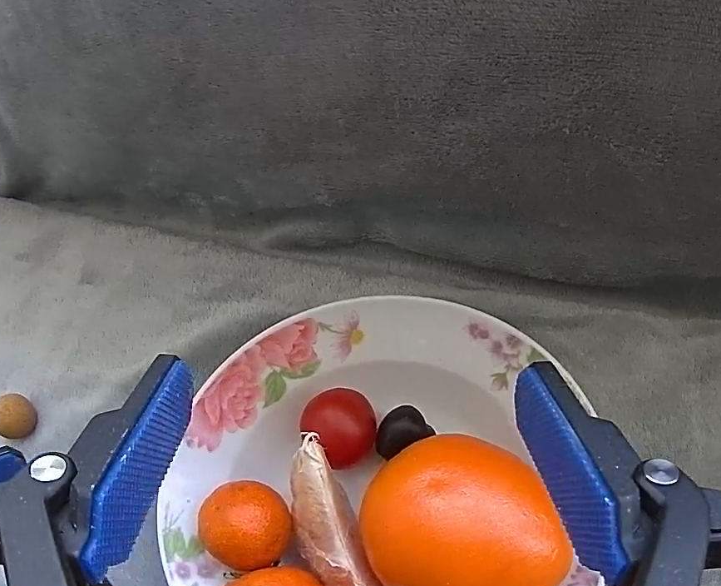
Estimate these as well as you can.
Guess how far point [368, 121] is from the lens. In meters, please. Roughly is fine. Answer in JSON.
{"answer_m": 0.19}
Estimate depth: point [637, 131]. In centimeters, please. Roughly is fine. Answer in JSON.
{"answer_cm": 15}
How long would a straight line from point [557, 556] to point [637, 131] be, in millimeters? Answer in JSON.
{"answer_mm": 141}
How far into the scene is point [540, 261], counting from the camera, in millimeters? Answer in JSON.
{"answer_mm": 230}
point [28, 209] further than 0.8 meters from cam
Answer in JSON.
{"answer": false}
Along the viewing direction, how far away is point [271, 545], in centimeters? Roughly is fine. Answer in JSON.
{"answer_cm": 17}
